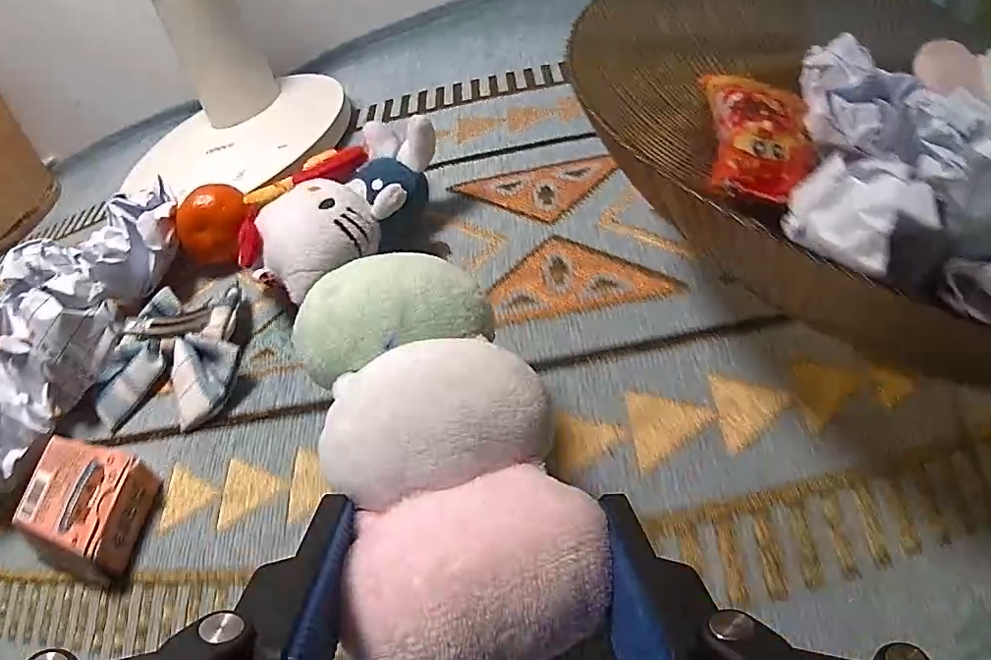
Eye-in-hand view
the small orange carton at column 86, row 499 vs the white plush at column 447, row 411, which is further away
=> The small orange carton
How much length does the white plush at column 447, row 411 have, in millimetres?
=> 49 millimetres
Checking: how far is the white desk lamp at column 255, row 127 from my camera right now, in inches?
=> 13.1 inches
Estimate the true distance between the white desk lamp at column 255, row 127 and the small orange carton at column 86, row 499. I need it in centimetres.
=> 24.3 centimetres
